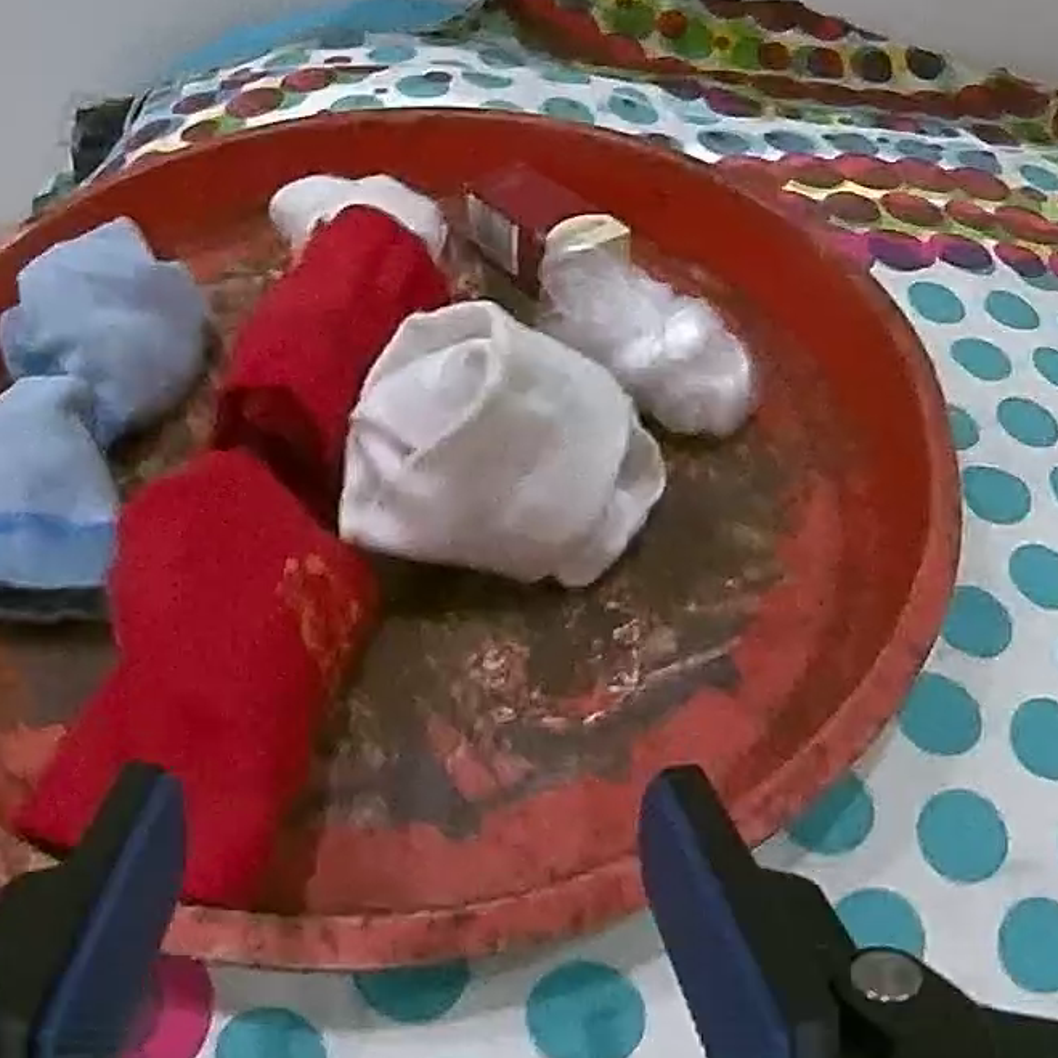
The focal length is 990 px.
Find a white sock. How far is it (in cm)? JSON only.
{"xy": [503, 455], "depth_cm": 22.0}
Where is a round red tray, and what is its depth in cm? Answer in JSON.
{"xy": [769, 614], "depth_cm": 24.4}
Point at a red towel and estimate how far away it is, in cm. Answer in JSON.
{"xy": [244, 607], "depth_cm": 19.9}
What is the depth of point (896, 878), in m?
0.192
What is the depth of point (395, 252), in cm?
27.8
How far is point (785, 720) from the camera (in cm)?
22.1
